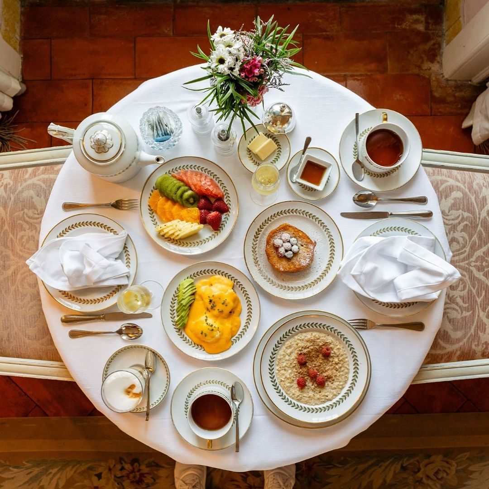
how wide would u say the gold rimmed plate located at column 313, row 231 is
(Unit: m) Roughly is fine. Number only. -> 0.2
how wide would u say the flower bouquet is
(Unit: m) Roughly is fine. Number only. -> 0.2
Estimate depth: the charger plate located at column 301, row 409. (Unit: m) Roughly is fine. Number only. -> 1.4
How long would a straight line from the white teapot located at column 106, row 147 to the flower bouquet located at column 246, row 67 be? (Unit: m) Roughly is fine. Number only. -> 0.3
